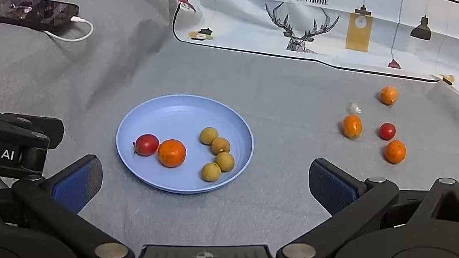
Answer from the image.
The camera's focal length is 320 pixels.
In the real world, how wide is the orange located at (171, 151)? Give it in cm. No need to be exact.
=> Roughly 4 cm
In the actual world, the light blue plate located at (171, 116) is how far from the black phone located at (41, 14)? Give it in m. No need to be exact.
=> Roughly 0.27 m
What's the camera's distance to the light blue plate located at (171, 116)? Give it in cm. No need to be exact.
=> Roughly 53 cm
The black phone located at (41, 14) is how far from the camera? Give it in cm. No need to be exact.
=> Roughly 45 cm
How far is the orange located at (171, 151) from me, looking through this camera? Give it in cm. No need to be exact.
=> Roughly 43 cm
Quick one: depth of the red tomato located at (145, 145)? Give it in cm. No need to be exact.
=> Roughly 45 cm
